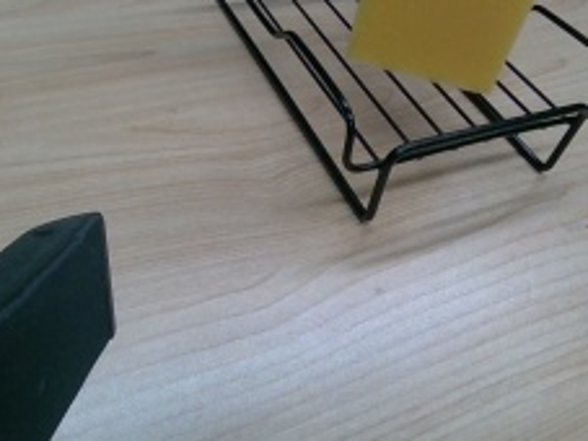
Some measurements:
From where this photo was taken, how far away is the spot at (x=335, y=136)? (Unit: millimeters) 279 millimeters
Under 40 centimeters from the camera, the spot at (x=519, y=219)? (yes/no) Yes
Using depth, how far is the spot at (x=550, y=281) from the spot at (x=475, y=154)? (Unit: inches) 3.0 inches
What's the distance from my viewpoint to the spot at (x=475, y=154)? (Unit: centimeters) 28.6 centimeters
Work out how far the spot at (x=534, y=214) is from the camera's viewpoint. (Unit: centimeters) 26.5 centimeters
